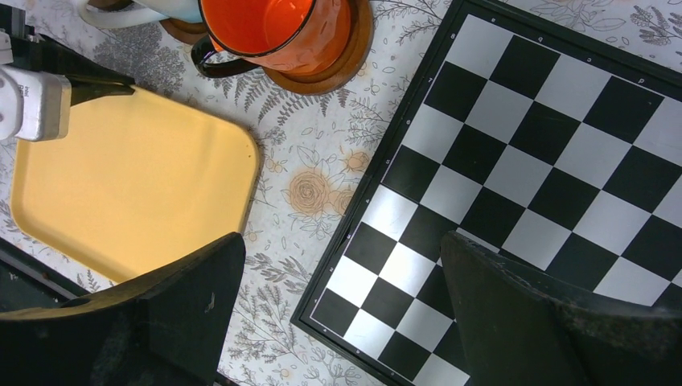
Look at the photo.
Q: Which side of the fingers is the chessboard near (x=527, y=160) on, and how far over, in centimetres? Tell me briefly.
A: Around 13.6 centimeters to the right.
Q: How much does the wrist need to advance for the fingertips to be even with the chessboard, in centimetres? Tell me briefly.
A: The chessboard: 10.4 centimeters.
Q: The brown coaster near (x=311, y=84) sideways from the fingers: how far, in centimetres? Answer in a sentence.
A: It comes to 2.8 centimeters to the left.
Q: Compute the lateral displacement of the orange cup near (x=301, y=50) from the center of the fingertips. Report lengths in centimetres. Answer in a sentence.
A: It's 2.8 centimeters to the left.
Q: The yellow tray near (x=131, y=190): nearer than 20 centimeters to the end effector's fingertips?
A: no
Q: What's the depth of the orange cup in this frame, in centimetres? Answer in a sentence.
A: That's 23.4 centimeters.
